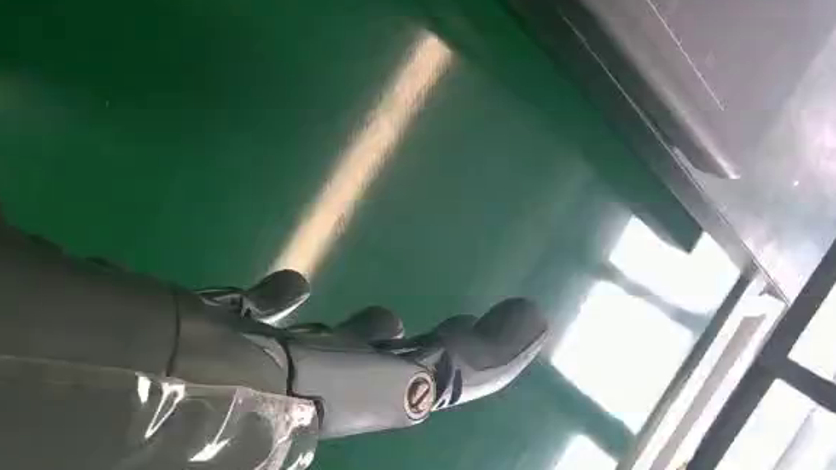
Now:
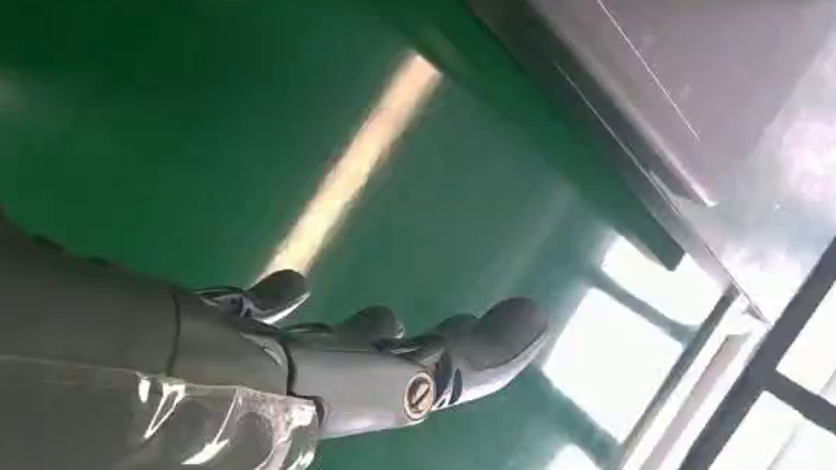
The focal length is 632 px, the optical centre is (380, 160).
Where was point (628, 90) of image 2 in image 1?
[653, 59]
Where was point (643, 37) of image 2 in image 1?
[667, 4]
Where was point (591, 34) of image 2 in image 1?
[616, 0]
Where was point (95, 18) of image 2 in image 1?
out of view
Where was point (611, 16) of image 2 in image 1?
out of view
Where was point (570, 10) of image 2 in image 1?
out of view
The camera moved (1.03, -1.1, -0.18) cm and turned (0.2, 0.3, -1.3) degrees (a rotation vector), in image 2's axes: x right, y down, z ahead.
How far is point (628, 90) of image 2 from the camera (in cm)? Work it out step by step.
Same point in image 1: (653, 59)
Lens distortion: small
With the camera's turn undone = (653, 59) rotated by (-0.2, -0.3, 1.3) degrees = (651, 68)
Disparity in x = 651 - 628 = 23 px
Pixels from centre = 651 - 380 = 271 px
Depth = (focal length * move right - pixels from centre * move ahead) / disparity = (632 * 1.03 - 271 * (-0.18)) / 23 = (650.96 - (-48.78)) / 23 = 699.74 / 23 = 30.4 cm
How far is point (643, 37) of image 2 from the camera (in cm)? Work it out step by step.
Same point in image 1: (667, 4)
Lens distortion: small
With the camera's turn undone = (667, 4) rotated by (-0.2, -0.3, 1.3) degrees = (666, 13)
Disparity in y = 13 - 37 = -24 px
Pixels from centre = 13 - 160 = -147 px
Depth = (focal length * move down - pixels from centre * move ahead) / disparity = (632 * (-1.1) - (-147) * (-0.18)) / (-24) = (-695.2 - 26.46) / (-24) = -721.66 / (-24) = 30.1 cm
